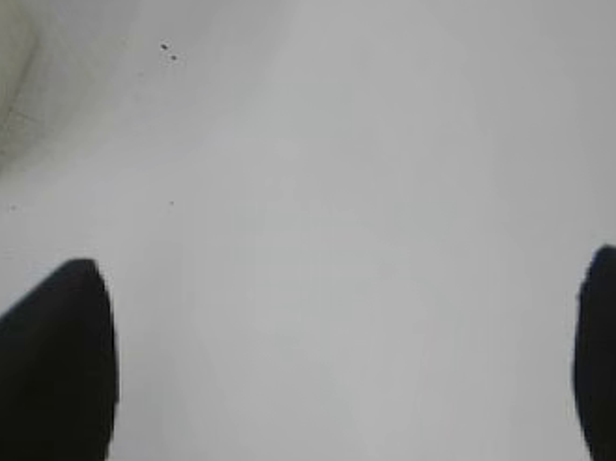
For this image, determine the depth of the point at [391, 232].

approximately 37.4 cm

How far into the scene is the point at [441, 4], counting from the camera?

approximately 43.8 cm

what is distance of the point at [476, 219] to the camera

approximately 37.2 cm

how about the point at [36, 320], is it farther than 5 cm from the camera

yes

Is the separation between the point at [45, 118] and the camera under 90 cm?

yes

